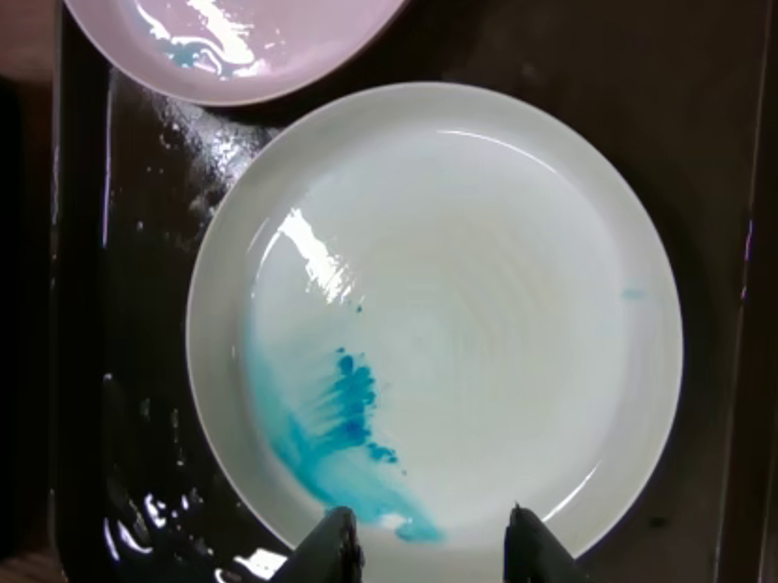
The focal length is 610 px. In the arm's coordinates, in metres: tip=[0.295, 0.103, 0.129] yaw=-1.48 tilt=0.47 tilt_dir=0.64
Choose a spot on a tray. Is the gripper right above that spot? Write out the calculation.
Tray: at (737, 259)
Spot straight below the gripper: (527, 397)
Error right in the picture ≈ 0.071 m
Error up in the picture ≈ 0.050 m
Picture right, in the arm's axes = (cos(yaw), sin(yaw)) = (cos(-1.48), sin(-1.48)) = (0.091, -0.996)
Picture up, in the arm's axes = (-sin(yaw), cos(yaw)) = (0.996, 0.091)
Move = error right × picture right + error up × picture up = 0.071 × (0.091, -0.996) + 0.050 × (0.996, 0.091) = (0.056, -0.066) m
New position = tip + move = (0.295, 0.103) + (0.056, -0.066) = (0.351, 0.037) m
Distance to move = √(0.056² + (-0.066)²) = 0.087 m
Lined up (within 0.02 m)? 0.087 ≥ 0.02, so no
